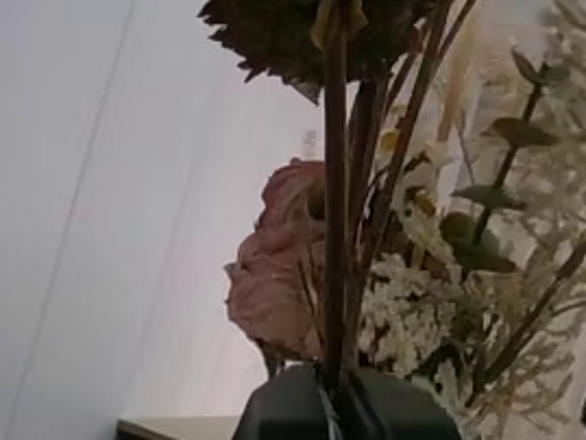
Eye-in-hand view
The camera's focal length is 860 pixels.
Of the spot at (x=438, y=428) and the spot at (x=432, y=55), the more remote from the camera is the spot at (x=432, y=55).
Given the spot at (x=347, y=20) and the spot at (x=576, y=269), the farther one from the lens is the spot at (x=576, y=269).
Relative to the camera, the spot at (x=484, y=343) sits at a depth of 0.201 m.
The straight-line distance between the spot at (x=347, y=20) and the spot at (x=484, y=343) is 0.118 m.
